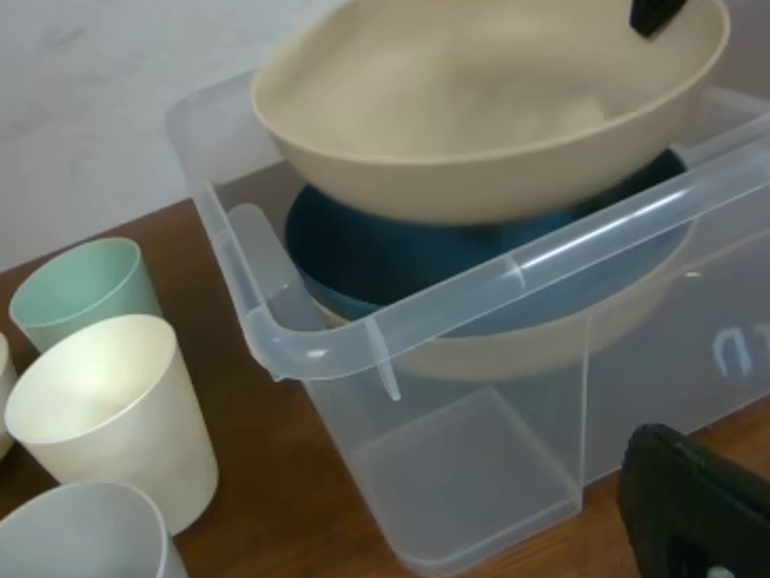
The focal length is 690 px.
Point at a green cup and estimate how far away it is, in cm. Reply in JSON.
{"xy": [104, 266], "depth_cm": 40.0}
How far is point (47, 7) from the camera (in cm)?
54.2
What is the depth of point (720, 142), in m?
0.430
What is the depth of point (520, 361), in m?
0.216
